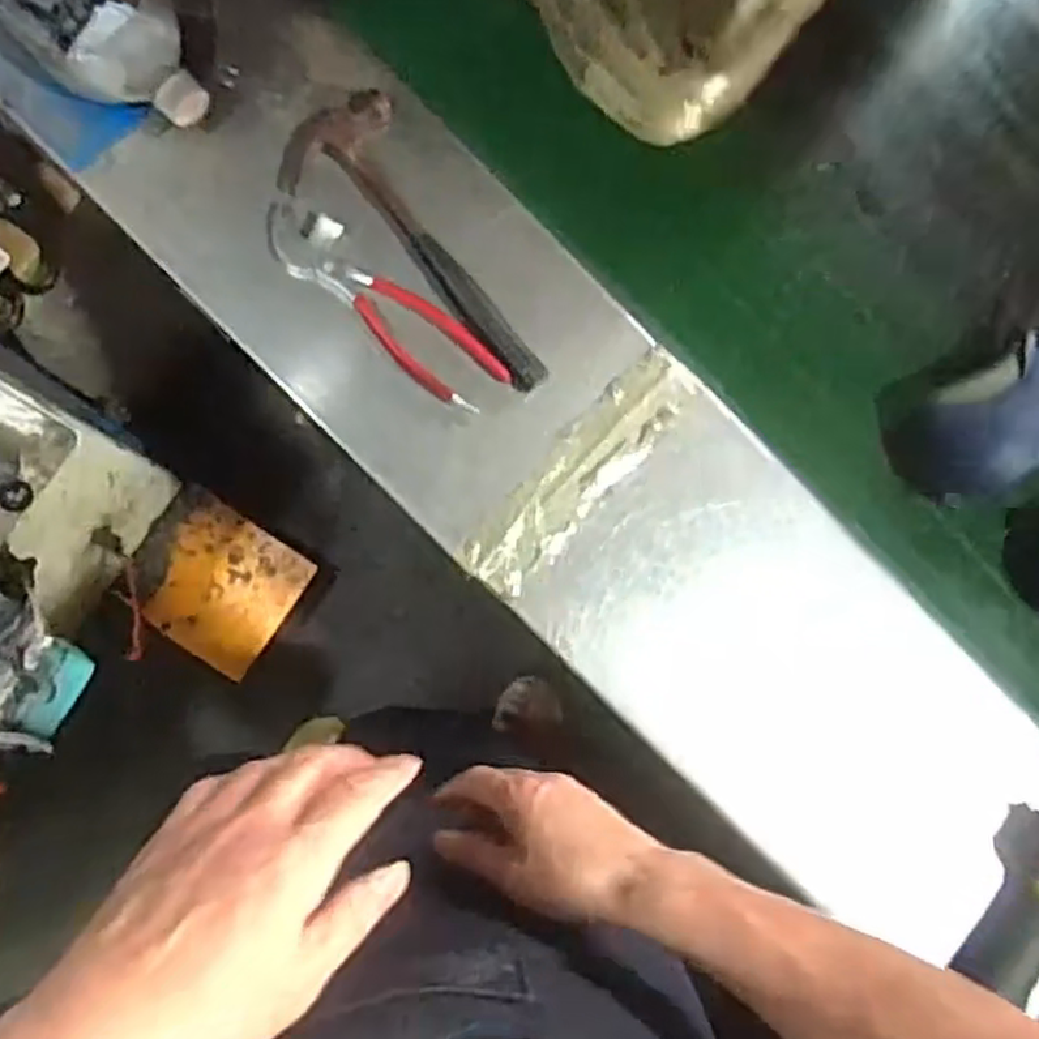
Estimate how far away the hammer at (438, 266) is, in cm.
68.0
